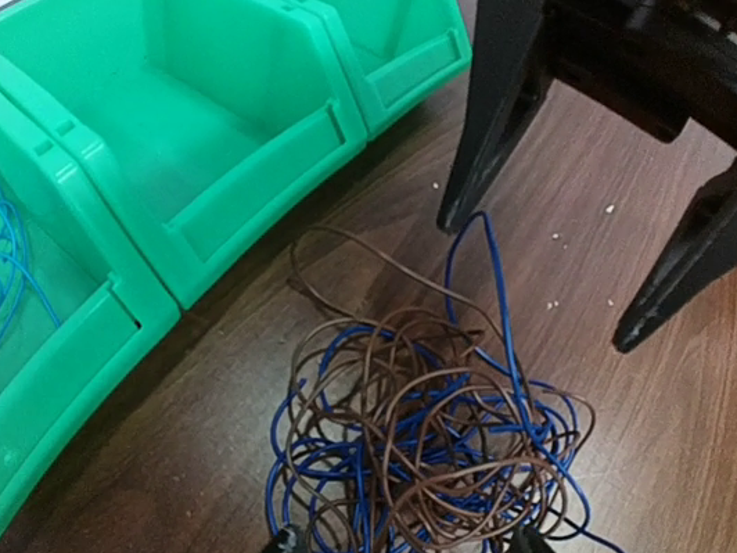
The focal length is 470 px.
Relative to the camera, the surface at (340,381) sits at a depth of 18.8 centimetres.
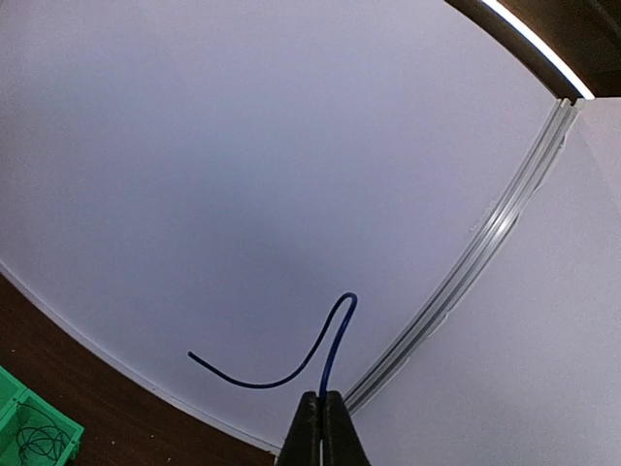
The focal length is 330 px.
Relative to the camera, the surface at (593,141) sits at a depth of 36.5 centimetres.
